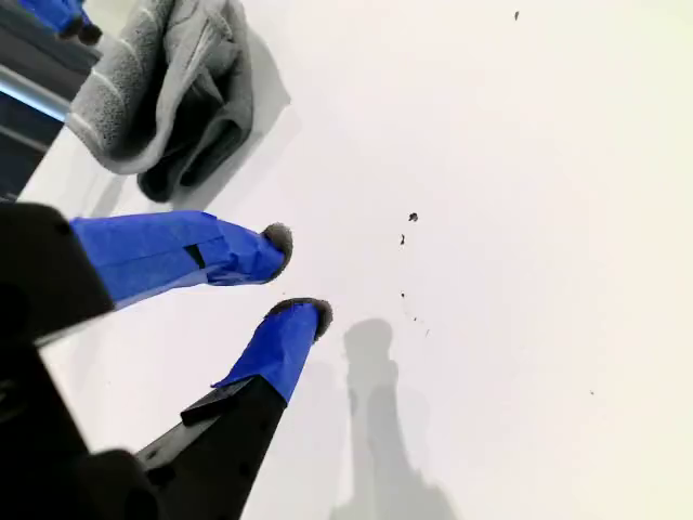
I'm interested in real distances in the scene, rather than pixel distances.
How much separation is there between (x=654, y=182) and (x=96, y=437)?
26.0cm

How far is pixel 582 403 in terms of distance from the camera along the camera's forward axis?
11.1 centimetres

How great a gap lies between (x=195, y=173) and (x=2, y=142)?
1.343 metres

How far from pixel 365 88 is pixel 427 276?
0.277 ft

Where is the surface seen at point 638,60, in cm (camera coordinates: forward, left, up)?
(12.3, -7.2, 5.0)

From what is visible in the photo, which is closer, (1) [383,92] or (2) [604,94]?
(2) [604,94]

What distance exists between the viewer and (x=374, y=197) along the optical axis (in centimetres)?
16.8

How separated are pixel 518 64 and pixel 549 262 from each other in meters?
0.062

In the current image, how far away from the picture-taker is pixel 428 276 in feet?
0.475

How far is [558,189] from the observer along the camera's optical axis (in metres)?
0.127

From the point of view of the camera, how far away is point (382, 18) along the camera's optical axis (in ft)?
0.636

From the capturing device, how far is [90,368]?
27.3cm

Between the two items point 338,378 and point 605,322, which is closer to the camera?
point 605,322

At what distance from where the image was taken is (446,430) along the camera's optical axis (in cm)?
12.9

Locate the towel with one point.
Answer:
(174, 91)

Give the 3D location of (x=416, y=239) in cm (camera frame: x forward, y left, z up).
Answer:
(15.1, -2.0, 0.6)

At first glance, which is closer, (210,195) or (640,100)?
(640,100)

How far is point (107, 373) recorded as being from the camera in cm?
25.7
